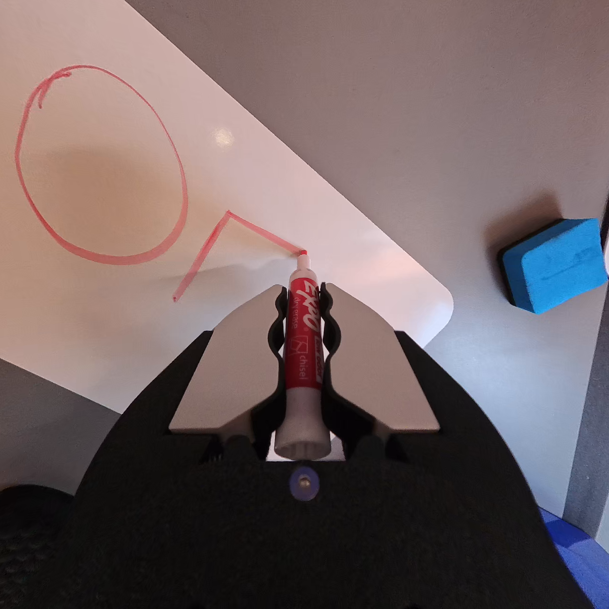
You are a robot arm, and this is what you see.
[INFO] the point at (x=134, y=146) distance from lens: 15cm.
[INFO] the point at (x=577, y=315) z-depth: 20cm.
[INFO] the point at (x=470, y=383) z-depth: 22cm.
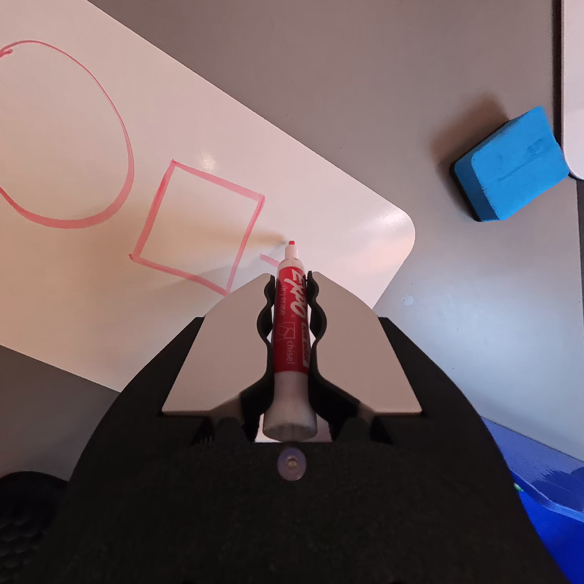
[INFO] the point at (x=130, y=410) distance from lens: 6cm.
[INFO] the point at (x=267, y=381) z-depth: 7cm.
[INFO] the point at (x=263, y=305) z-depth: 10cm.
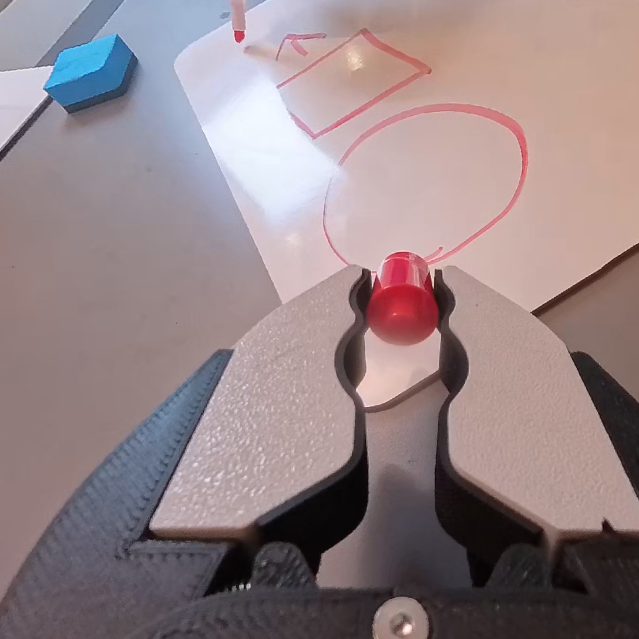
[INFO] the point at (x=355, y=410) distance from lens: 8cm.
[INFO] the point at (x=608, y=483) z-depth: 6cm.
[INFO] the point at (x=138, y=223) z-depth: 28cm.
